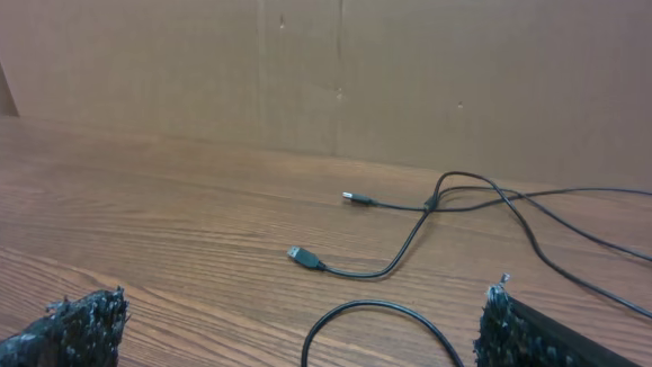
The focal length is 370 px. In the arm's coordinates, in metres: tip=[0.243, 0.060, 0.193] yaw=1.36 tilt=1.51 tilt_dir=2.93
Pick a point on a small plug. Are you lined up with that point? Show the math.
Small plug: at (303, 257)
Spot straight below the gripper: below the picture
Gap right in the picture ≈ -0.006 m
Gap up in the picture ≈ 0.248 m
Picture right, in the arm's axes = (cos(yaw), sin(yaw)) = (cos(1.36), sin(1.36)) = (0.209, 0.978)
Picture up, in the arm's axes = (-sin(yaw), cos(yaw)) = (-0.978, 0.209)
Move = gap right · picture right + gap up · picture up = -0.006 · (0.209, 0.978) + 0.248 · (-0.978, 0.209) = (-0.244, 0.046) m
Goal = tip + move = (0.243, 0.060) + (-0.244, 0.046) = (-0.001, 0.106) m
Length of the move = √((-0.244)² + 0.046²) = 0.248 m
Lined up (within 0.02 m)? 0.248 ≥ 0.02, so no
